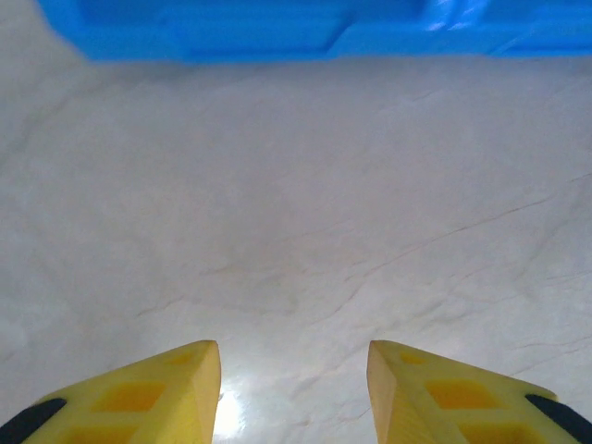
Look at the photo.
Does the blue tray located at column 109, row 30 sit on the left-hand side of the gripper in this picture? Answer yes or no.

Yes

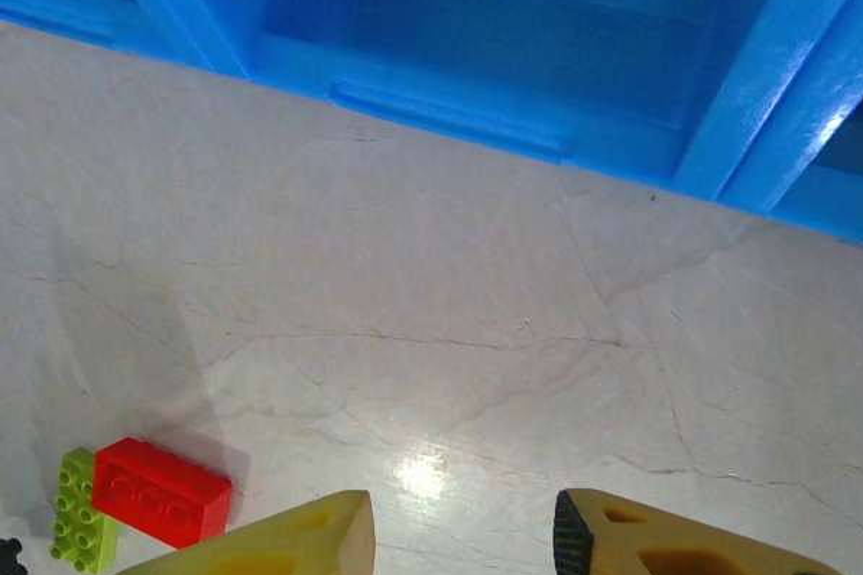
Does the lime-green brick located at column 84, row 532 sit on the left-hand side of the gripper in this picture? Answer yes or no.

Yes

